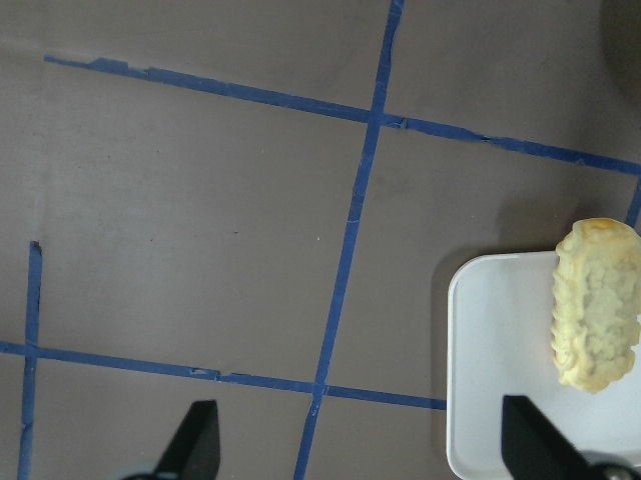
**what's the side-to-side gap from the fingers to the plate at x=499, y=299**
Right by 0.139 meters.

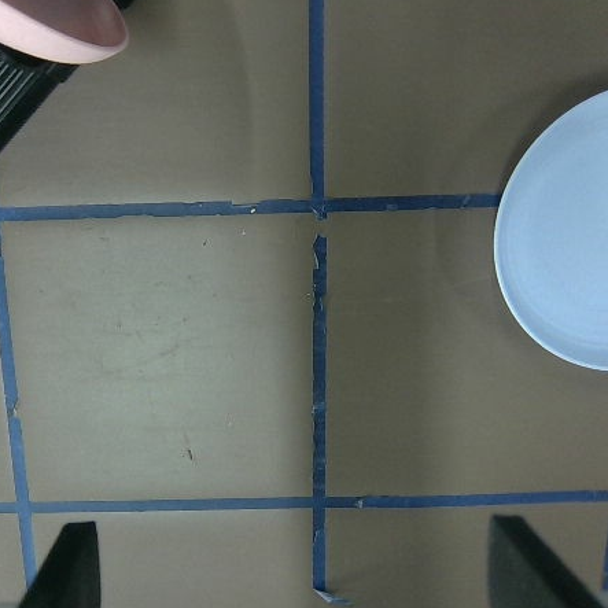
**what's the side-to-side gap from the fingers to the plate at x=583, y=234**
Right by 0.236 meters.

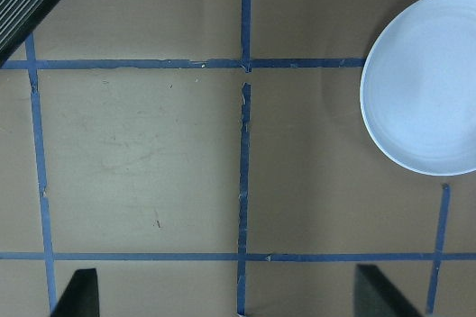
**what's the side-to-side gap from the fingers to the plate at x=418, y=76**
Right by 0.237 meters.

